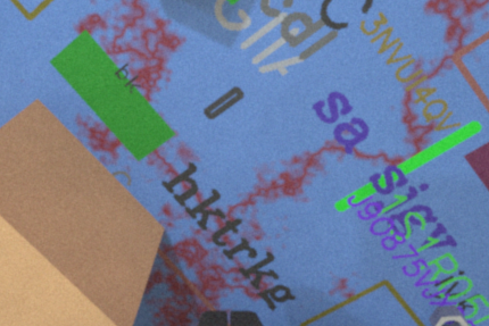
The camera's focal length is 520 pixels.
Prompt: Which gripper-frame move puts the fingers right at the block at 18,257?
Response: 5.0 centimeters left, 0.9 centimeters up and 1.0 centimeters forward.

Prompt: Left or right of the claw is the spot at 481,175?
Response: Right.

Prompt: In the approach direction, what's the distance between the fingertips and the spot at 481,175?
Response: 4.2 centimeters.

